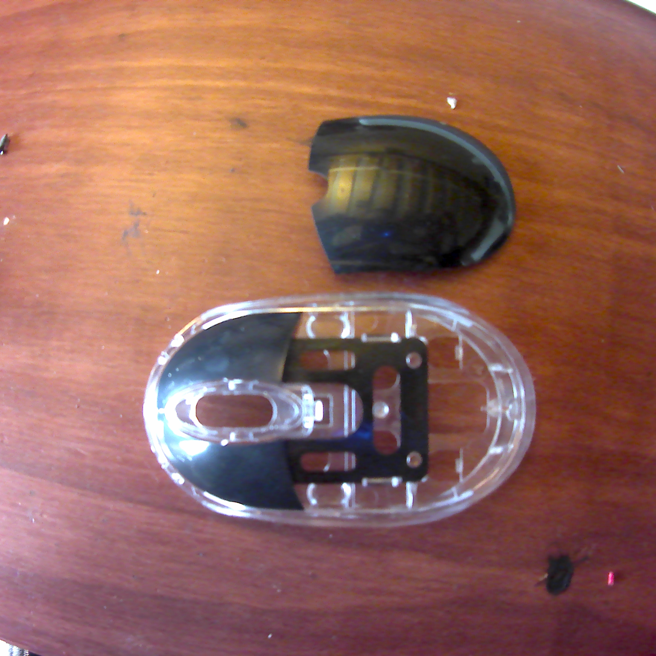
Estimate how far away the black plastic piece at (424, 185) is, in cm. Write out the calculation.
Edge pixels: (311, 207), (514, 206)
Real size ≈ 6.4 cm
Apparent size = √((514 - 311)² + (207 - 206)²) = 203 px
Focal length ≈ 450 px
Distance = focal length × real size / apparent size = 450 × 6.4 / 203 = 14.2 cm
